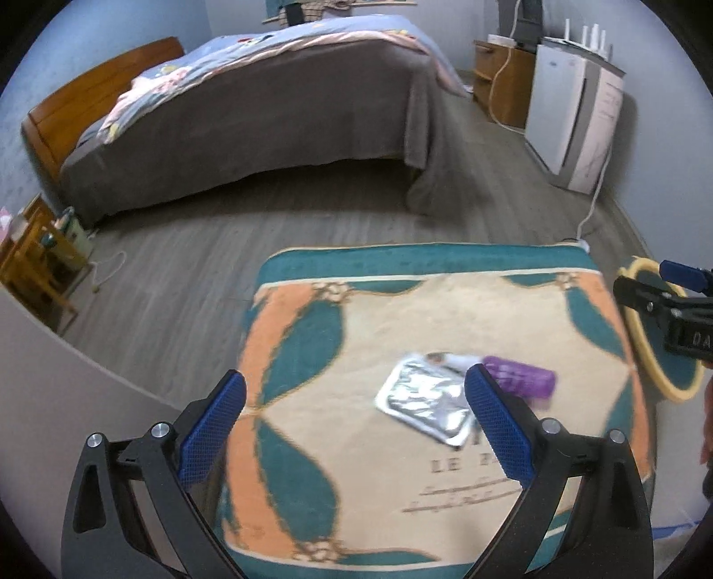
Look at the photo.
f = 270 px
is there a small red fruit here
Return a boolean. False
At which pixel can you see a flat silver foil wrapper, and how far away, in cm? <426, 403>, 25 cm
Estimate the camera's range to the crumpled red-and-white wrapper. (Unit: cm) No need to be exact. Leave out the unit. Can't see any crumpled red-and-white wrapper
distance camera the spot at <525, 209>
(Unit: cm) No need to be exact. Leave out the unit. 75
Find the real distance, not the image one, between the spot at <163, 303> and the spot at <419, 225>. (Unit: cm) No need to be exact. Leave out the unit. 78
